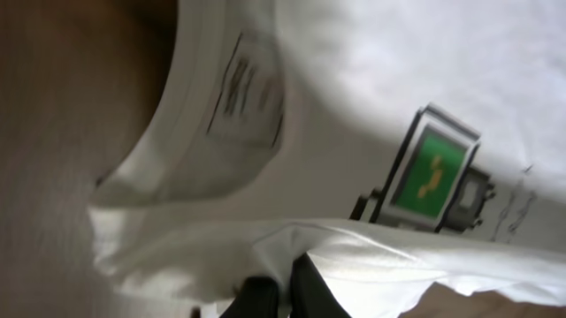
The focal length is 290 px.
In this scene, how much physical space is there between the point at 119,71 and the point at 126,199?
6.5cm

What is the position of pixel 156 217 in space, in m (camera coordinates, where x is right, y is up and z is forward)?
(-0.070, -0.032, 0.155)

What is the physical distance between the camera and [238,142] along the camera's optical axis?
0.172 m

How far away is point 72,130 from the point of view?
0.134 meters

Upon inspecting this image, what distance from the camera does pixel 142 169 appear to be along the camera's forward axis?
15.1cm

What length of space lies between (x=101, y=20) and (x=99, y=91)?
0.102 feet

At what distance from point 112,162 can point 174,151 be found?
0.099ft

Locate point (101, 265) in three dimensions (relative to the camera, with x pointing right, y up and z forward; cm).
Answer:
(-10.0, -5.8, 15.5)

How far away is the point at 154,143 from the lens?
0.493 ft

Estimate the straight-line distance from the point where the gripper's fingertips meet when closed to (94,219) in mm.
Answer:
111

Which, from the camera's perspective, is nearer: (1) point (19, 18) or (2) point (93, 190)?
(1) point (19, 18)

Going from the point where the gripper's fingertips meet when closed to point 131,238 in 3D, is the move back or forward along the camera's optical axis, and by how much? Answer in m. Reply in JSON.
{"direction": "forward", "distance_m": 0.059}

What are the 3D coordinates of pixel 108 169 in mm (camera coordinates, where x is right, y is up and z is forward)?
(-89, -5, 144)

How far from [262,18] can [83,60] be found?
8.8cm

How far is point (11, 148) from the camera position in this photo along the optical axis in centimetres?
12.7

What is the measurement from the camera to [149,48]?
136mm

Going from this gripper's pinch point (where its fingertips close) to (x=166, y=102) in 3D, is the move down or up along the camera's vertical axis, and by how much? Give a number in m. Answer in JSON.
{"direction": "up", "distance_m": 0.063}

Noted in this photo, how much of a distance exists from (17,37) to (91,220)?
0.288 ft

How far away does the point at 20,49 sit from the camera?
119mm

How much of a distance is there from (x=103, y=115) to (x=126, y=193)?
4.2cm

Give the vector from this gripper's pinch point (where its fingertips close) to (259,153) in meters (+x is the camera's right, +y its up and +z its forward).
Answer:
(-0.015, 0.038, 0.085)

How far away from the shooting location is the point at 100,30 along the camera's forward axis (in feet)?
0.418

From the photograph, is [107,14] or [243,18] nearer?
[107,14]

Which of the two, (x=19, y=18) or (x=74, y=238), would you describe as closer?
(x=19, y=18)

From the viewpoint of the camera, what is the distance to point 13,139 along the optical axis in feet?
0.415
